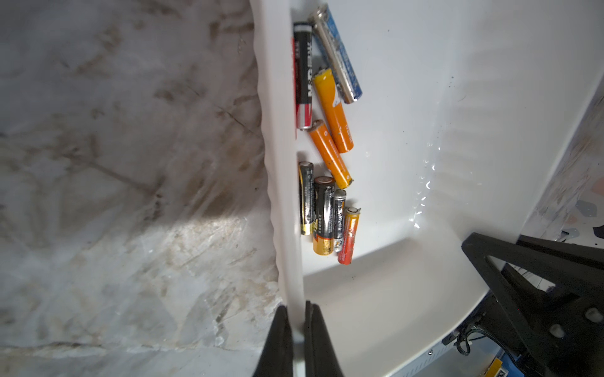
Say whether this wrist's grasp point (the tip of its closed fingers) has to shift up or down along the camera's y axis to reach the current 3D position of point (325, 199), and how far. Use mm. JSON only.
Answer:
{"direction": "up", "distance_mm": 49}

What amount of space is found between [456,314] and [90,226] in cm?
24.0

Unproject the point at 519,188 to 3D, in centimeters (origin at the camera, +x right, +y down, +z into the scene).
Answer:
(13.9, -0.5, 13.4)

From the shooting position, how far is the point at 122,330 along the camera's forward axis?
12.0 cm

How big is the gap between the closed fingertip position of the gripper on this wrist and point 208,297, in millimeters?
72

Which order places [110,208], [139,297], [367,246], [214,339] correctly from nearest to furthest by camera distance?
[110,208]
[139,297]
[214,339]
[367,246]

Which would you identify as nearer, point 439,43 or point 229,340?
point 439,43

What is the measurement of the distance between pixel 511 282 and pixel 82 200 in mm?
250

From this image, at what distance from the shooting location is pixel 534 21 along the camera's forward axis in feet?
0.376

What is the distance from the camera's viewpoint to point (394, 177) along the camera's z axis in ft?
0.537

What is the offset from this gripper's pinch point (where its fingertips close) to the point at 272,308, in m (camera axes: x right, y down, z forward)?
(-0.020, 0.030, 0.069)

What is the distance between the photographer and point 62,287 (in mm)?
101

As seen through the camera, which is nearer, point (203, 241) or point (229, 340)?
point (203, 241)

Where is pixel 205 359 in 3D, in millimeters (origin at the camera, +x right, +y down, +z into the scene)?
(-68, 110, 154)

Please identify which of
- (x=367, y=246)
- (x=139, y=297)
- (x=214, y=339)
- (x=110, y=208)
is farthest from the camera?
(x=367, y=246)

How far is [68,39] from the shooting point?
75mm

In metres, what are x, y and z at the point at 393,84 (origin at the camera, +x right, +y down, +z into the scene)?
(0.059, -0.066, 0.133)

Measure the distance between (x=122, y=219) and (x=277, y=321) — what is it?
0.282 ft

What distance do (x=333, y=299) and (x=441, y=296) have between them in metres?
0.090

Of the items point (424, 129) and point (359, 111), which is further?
point (424, 129)

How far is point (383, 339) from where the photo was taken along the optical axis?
0.511ft

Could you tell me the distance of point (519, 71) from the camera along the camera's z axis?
0.125 m

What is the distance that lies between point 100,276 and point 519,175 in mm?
244

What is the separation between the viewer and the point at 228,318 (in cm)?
14.9

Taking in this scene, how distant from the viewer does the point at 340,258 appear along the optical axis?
0.164 m

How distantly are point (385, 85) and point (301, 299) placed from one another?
0.124 metres

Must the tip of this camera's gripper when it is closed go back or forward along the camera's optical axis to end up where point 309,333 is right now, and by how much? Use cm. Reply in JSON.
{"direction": "back", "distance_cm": 2.0}
